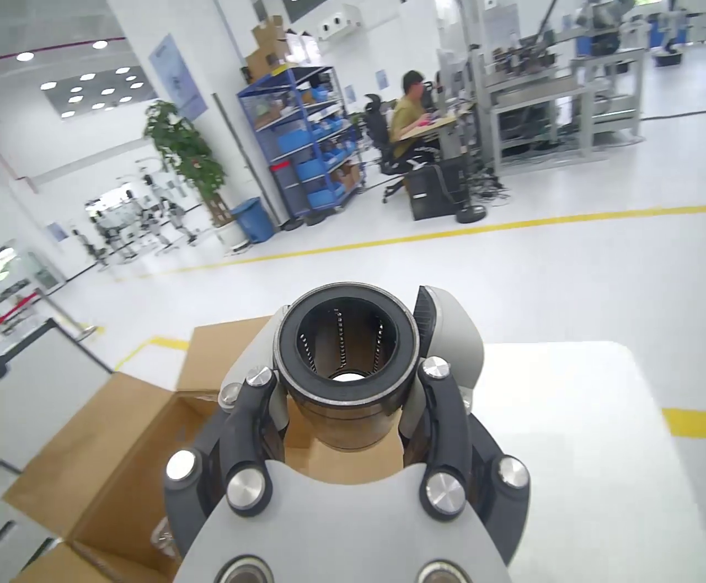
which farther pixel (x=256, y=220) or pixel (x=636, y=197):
pixel (x=256, y=220)
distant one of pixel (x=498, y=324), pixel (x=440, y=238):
pixel (x=440, y=238)
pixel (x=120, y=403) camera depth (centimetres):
43
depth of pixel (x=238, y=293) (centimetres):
264
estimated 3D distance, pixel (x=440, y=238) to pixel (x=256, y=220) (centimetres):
266
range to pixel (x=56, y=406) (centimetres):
72
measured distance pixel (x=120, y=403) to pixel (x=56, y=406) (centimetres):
56
